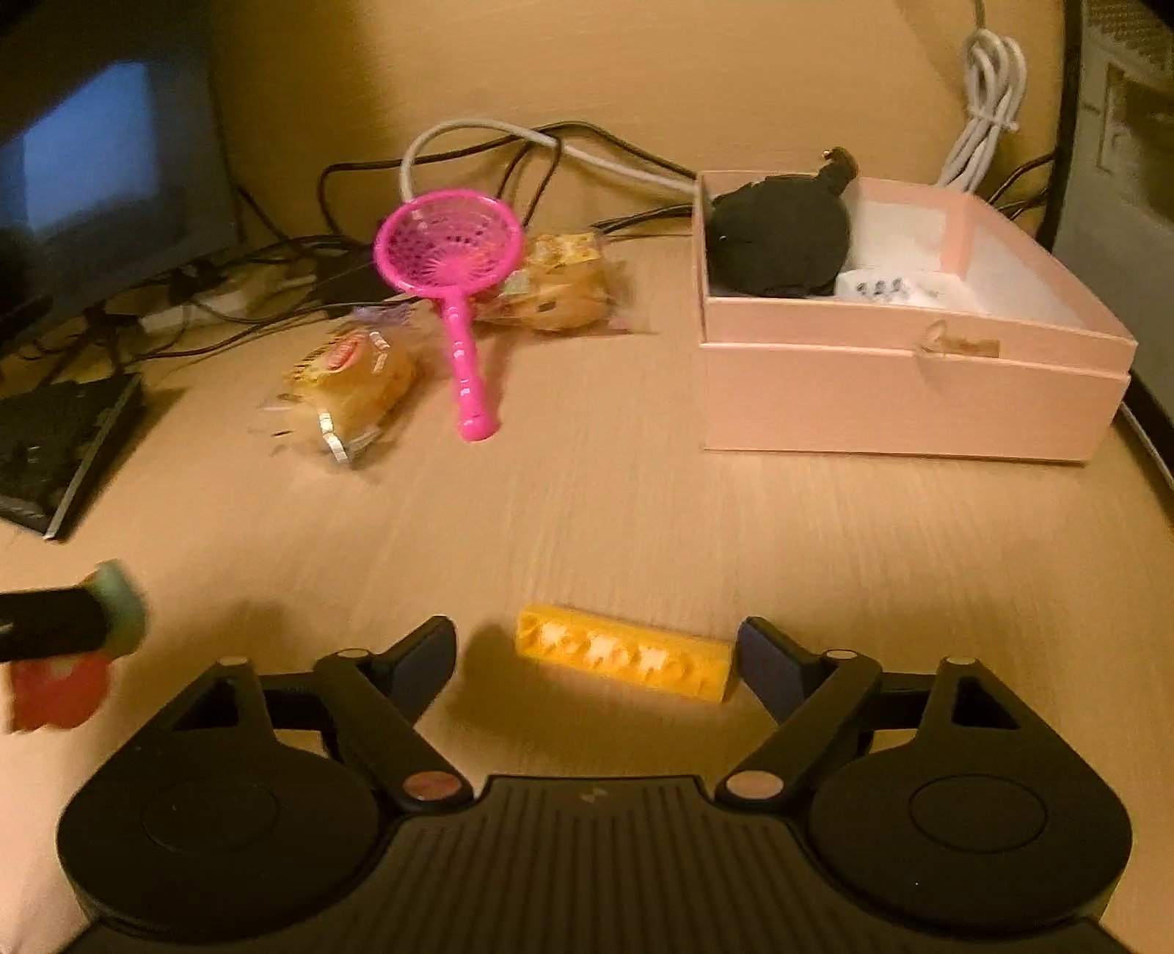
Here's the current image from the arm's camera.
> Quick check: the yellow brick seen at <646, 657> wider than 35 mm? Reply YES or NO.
NO
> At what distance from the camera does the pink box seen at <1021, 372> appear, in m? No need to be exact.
Around 0.17 m
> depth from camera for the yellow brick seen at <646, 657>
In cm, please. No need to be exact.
Around 16 cm
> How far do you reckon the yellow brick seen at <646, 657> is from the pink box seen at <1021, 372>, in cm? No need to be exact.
Around 18 cm
